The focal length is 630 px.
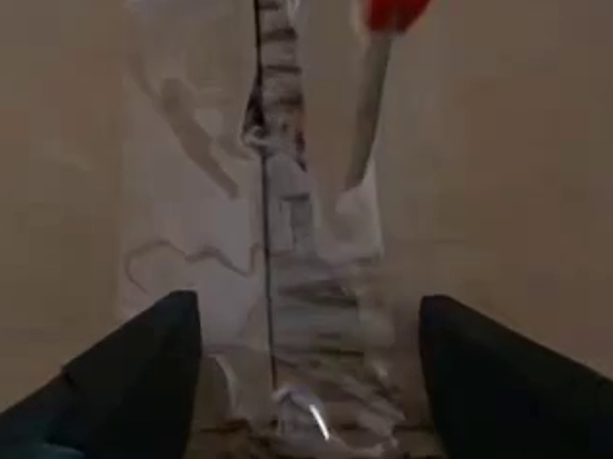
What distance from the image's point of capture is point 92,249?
122 mm

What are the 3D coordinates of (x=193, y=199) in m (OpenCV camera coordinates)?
(-0.022, -0.006, 0.120)

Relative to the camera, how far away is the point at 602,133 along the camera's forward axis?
131mm

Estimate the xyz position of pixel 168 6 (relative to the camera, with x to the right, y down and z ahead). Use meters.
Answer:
(-0.029, -0.047, 0.130)

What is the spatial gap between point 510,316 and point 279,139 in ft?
0.179

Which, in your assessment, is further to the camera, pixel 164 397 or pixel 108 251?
pixel 108 251

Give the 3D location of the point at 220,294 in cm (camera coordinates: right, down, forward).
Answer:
(-1.6, 1.2, 11.4)

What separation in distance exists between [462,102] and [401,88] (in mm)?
13

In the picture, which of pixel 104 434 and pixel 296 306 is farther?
pixel 296 306

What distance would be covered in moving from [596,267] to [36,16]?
12.6cm

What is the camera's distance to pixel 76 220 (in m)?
0.123

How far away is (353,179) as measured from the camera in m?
0.122

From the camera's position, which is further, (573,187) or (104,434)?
(573,187)

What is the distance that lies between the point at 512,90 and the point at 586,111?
0.050ft

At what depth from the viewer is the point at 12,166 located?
0.408 ft

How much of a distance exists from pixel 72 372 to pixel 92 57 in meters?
0.082

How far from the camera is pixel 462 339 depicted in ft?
0.300

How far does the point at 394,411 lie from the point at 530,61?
3.03 inches

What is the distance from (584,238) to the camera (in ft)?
0.414

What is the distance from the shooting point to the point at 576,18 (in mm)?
136

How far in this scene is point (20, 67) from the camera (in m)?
0.129
